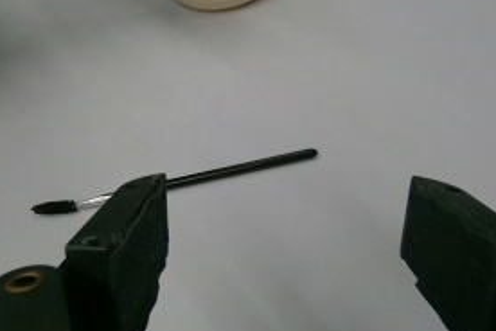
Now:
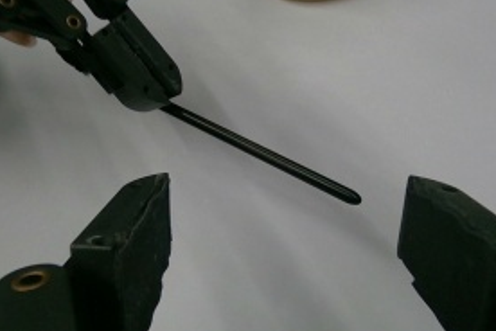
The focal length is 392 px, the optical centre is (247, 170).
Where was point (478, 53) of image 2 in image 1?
[375, 33]
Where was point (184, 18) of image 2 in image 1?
[109, 42]
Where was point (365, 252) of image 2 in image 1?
[283, 219]
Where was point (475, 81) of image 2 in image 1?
[373, 57]
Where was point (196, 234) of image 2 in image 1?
hidden
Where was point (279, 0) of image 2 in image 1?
[196, 14]
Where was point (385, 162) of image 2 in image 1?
[297, 138]
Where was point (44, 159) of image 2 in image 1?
out of view
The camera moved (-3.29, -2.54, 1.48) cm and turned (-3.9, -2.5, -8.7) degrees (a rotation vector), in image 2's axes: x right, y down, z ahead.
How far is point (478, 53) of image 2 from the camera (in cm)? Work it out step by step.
In image 1: (375, 33)
Lens distortion: small
With the camera's turn undone = (375, 33) rotated by (3.9, 2.5, 8.7) degrees = (420, 23)
Parallax in x = 420 − 478 = -58 px
Pixels from centre = 420 − 247 = 173 px
Depth = (focal length × move right − pixels from centre × move ahead) ÷ parallax = (392 × (-3.29) − 173 × 1.48) ÷ (-58) = (-1289.68 − 256.04) ÷ (-58) = -1545.72 ÷ (-58) = 26.7 cm
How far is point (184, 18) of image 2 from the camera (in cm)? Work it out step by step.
In image 1: (109, 42)
Lens distortion: small
With the camera's turn undone = (109, 42) rotated by (3.9, 2.5, 8.7) degrees = (148, -5)
Parallax in x = 148 − 184 = -36 px
Pixels from centre = 148 − 247 = -99 px
Depth = (focal length × move right − pixels from centre × move ahead) ÷ parallax = (392 × (-3.29) − (-99) × 1.48) ÷ (-36) = (-1289.68 − (-146.52)) ÷ (-36) = -1143.16 ÷ (-36) = 31.8 cm
